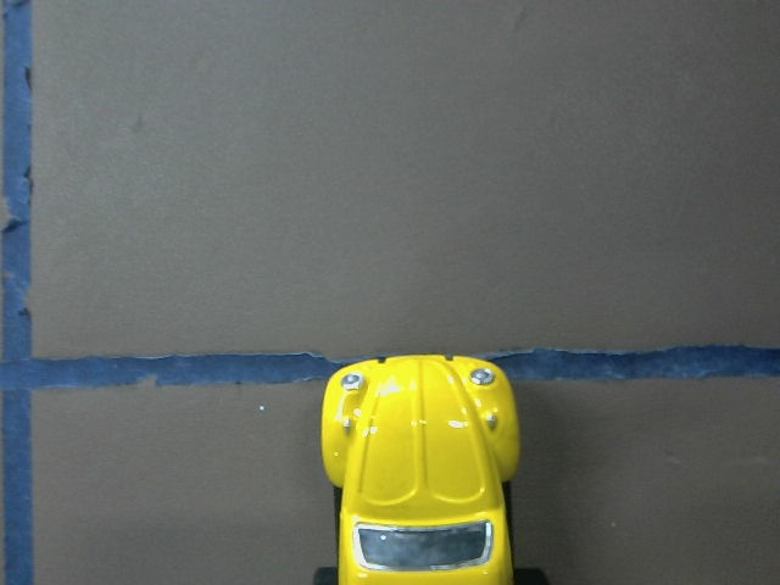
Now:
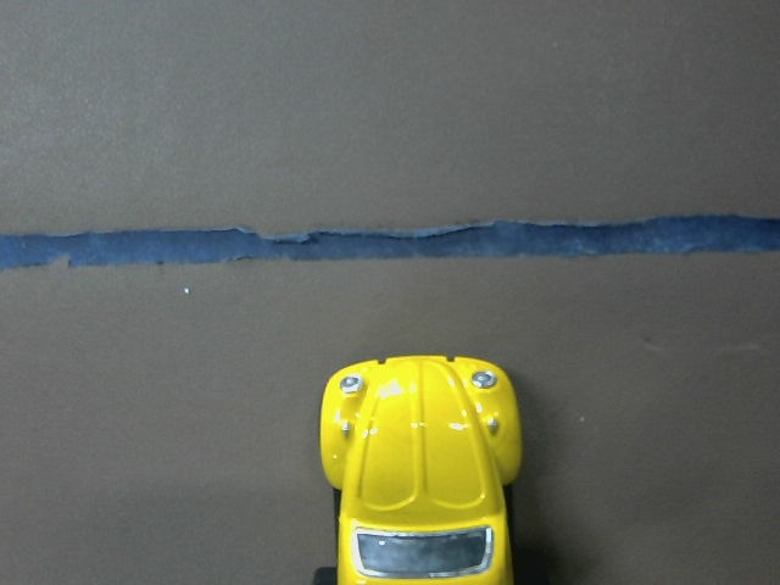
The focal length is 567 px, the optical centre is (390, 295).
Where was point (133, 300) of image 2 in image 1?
[214, 415]
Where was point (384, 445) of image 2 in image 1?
moved
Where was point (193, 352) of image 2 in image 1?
[267, 462]
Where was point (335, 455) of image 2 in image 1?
moved
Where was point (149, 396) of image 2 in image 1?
[227, 502]
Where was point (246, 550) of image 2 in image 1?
out of view
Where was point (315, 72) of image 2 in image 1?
[376, 219]
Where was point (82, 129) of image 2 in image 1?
[170, 265]
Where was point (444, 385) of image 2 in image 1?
moved
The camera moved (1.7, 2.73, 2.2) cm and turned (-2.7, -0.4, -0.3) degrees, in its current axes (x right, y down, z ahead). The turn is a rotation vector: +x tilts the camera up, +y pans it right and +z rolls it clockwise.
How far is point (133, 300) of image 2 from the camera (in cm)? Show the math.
Same point in image 1: (214, 415)
Lens distortion: small
Corrected for the turn = (214, 415) rotated by (2.7, 0.4, 0.3) degrees = (219, 386)
Disparity in x = 219 - 133 = 86 px
Pixels from centre = 219 - 390 = -171 px
Depth = (focal length × move right - pixels from centre × move ahead) / disparity = (567 × 1.7 - (-171) × 2.2) / 86 = (963.9 - (-376.2)) / 86 = 1340.1 / 86 = 15.6 cm
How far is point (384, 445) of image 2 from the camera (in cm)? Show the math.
Same point in image 1: it moved, so can't triangulate
Estimated depth ≈ 11.8 cm
